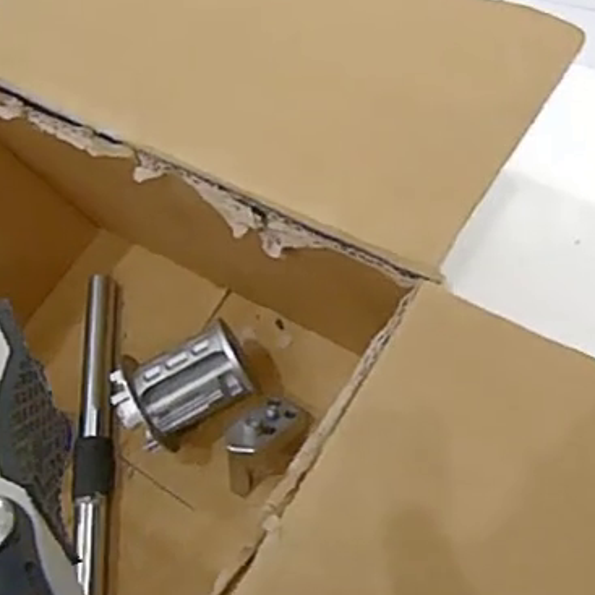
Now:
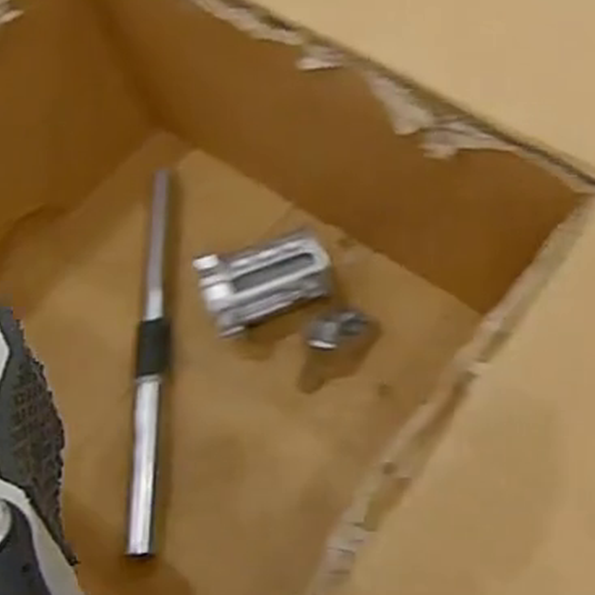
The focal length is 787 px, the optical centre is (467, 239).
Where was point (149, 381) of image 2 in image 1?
[87, 502]
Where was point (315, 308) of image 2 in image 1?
[244, 405]
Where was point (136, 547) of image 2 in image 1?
out of view
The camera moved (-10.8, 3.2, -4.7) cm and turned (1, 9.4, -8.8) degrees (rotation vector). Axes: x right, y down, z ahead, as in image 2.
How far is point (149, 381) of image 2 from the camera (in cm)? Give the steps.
Same point in image 1: (87, 502)
Lens distortion: small
Corrected for the turn = (87, 502) rotated by (-1, -9.4, 8.8) degrees = (-133, 467)
Disparity in x = -133 - 149 = -282 px
Pixels from centre = -133 - 467 = -600 px
Depth = (focal length · move right - pixels from centre · move ahead) / disparity = (787 · (-10.8) - (-600) · (-4.7)) / (-282) = (-8499.6 - 2820) / (-282) = -11319.6 / (-282) = 40.1 cm
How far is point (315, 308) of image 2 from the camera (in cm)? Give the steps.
Same point in image 1: (244, 405)
Lens distortion: small
Corrected for the turn = (244, 405) rotated by (-1, -9.4, 8.8) degrees = (69, 382)
Disparity in x = 69 - 315 = -246 px
Pixels from centre = 69 - 467 = -398 px
Depth = (focal length · move right - pixels from centre · move ahead) / disparity = (787 · (-10.8) - (-398) · (-4.7)) / (-246) = (-8499.6 - 1870.6) / (-246) = -10370.2 / (-246) = 42.2 cm
